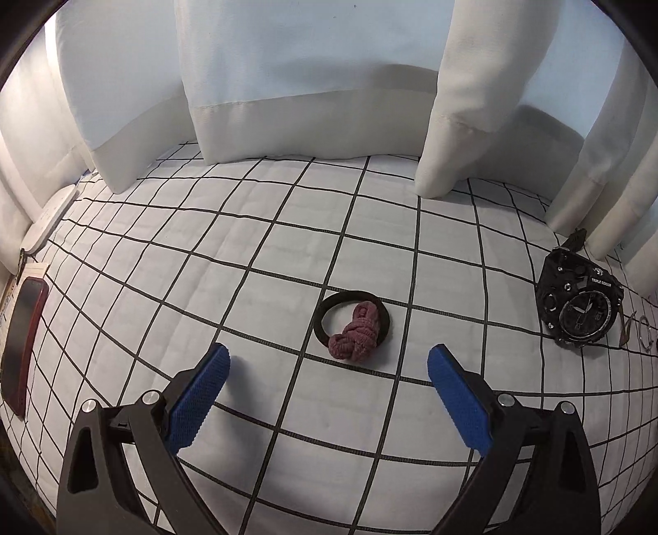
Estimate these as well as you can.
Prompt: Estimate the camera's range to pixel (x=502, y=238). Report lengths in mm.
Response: 153mm.

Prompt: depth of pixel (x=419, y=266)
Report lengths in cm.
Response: 14.0cm.

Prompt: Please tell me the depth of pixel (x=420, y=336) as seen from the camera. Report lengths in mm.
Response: 118mm.

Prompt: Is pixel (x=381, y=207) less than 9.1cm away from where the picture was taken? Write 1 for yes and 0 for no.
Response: 0

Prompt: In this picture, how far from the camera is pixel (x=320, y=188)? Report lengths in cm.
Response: 17.9cm.

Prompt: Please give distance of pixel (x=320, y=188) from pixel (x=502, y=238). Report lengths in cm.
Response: 14.0cm.

